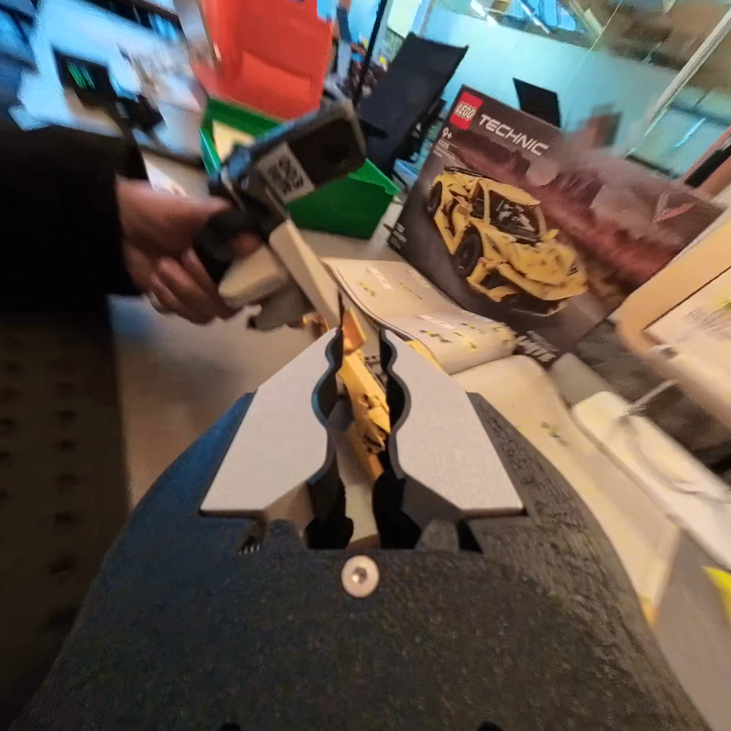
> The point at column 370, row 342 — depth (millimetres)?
379 mm
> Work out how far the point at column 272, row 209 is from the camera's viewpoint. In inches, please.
6.6 in
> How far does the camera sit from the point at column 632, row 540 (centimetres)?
30.4 cm
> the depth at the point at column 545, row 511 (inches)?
2.5 in
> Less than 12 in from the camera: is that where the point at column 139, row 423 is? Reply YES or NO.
YES
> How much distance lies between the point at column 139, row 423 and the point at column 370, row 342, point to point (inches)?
9.5 in
